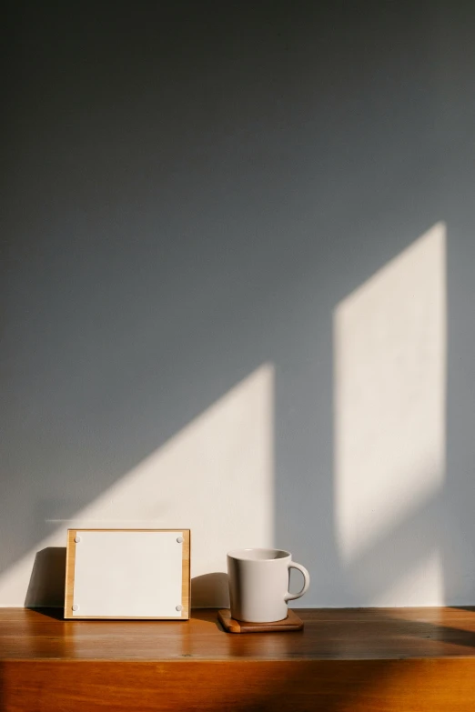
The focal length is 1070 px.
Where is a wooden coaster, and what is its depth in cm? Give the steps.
Position in the image: (259, 626)
Endpoints: (219, 622), (302, 625)
Size in pixels = sqrt((302 - 219)^2 + (625 - 622)^2) = 83 px
Real size: about 10.6 cm
Distance = focal length * real size / size in pixels = 1070 * 10.6 / 83 = 136.7 cm
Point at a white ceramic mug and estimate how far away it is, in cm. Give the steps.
Position in the image: (261, 584)
Endpoints: (250, 622), (272, 549)
Size in pixels = sqrt((272 - 250)^2 + (622 - 549)^2) = 76 px
Real size: about 9.8 cm
Distance = focal length * real size / size in pixels = 1070 * 9.8 / 76 = 138.0 cm
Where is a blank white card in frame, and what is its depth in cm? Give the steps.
Position in the image: (127, 574)
Endpoints: (74, 576), (182, 572)
Size in pixels = sqrt((182 - 74)^2 + (576 - 572)^2) = 108 px
Real size: about 14.6 cm
Distance = focal length * real size / size in pixels = 1070 * 14.6 / 108 = 144.6 cm
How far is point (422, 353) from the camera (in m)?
1.51
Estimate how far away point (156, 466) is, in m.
1.49
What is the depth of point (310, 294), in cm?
150.9
